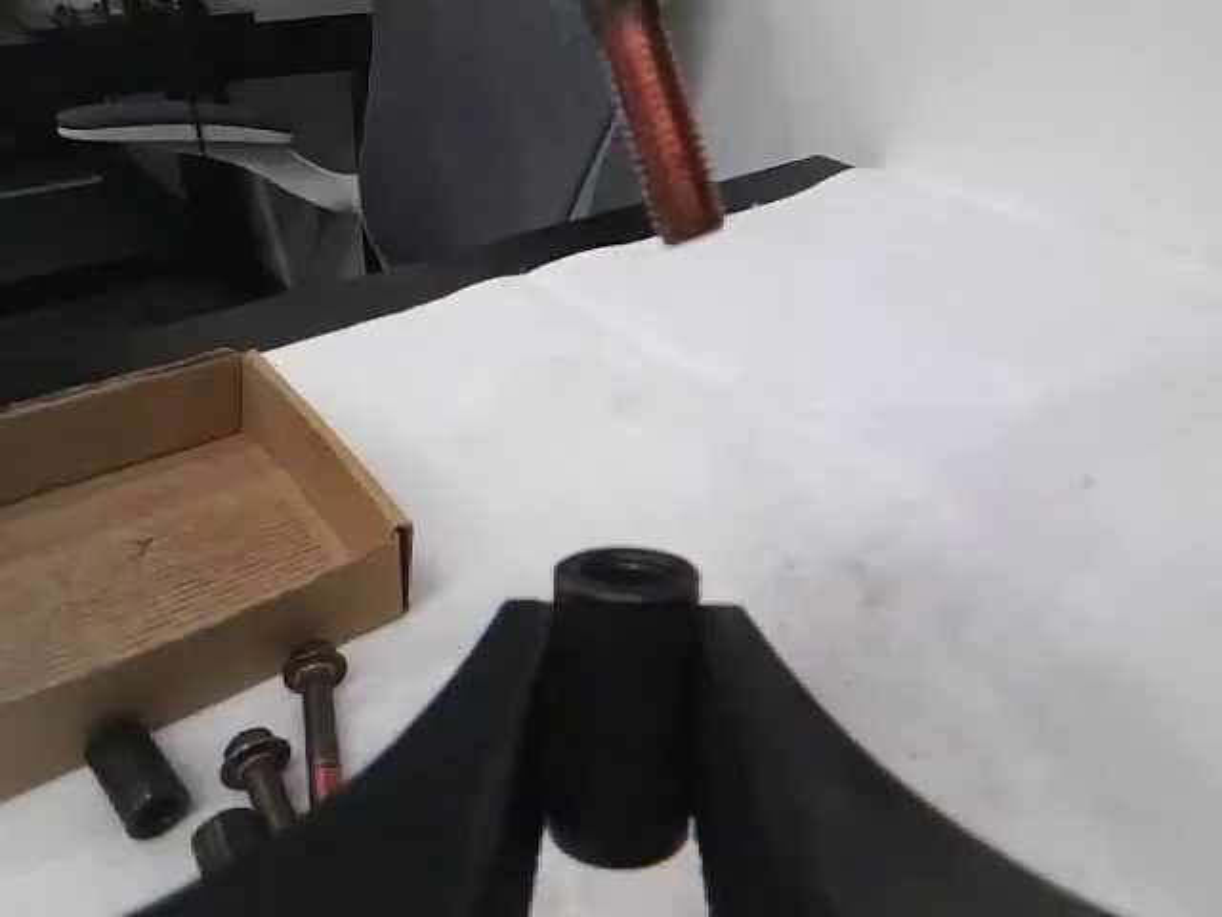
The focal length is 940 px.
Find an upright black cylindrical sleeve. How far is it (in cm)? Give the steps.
Location: (621, 726)
Edges: (617, 868), (625, 549)
Apparent span = √((625 - 617)² + (868 - 549)²) = 319 px
Actual span ≈ 3.6 cm
Distance = focal length · actual span / apparent span = 940 · 3.6 / 319 = 10.6 cm
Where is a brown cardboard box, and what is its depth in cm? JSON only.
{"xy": [335, 488], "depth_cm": 37.1}
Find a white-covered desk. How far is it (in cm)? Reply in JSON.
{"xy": [917, 383], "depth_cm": 51.5}
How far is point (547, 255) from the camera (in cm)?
64.2
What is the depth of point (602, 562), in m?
0.11
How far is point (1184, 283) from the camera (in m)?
0.65
